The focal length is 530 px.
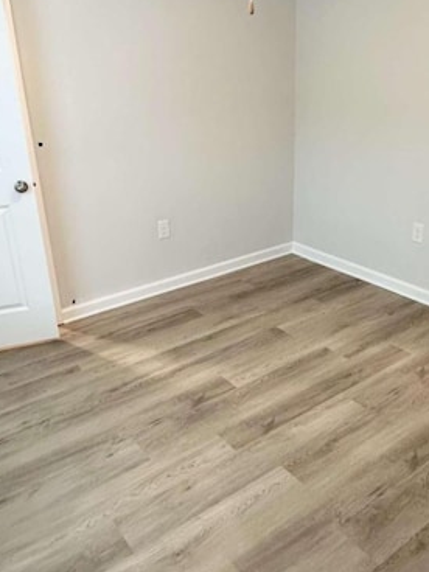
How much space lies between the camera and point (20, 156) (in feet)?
9.19

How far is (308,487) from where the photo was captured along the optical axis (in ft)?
6.62

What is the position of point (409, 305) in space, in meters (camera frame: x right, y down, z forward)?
(1.28, 0.12, 3.36)

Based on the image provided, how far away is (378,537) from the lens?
180 cm

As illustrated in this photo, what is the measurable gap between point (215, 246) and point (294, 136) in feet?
3.48

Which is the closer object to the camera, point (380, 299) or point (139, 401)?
point (139, 401)

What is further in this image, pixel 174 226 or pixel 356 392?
pixel 174 226

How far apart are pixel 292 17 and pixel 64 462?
3207mm

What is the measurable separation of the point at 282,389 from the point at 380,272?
147 centimetres

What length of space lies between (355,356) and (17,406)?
1730 millimetres

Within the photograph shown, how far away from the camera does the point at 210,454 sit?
2.21m

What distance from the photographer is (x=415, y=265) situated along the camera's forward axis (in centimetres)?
339

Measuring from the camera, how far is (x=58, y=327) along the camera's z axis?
326 centimetres

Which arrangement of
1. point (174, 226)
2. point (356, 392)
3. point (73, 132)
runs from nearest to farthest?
point (356, 392)
point (73, 132)
point (174, 226)

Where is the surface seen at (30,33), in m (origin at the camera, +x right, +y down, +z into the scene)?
(-0.96, -1.33, 2.77)

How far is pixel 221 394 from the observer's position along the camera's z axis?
8.48 feet

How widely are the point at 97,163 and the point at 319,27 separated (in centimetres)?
180

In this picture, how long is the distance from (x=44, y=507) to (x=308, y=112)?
3.08m

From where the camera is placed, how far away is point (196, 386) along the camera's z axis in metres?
2.66

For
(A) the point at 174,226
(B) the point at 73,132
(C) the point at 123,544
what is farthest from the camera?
(A) the point at 174,226

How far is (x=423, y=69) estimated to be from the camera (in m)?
3.00

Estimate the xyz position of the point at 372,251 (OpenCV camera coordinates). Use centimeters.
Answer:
(112, -25, 366)

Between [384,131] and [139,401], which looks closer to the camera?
[139,401]
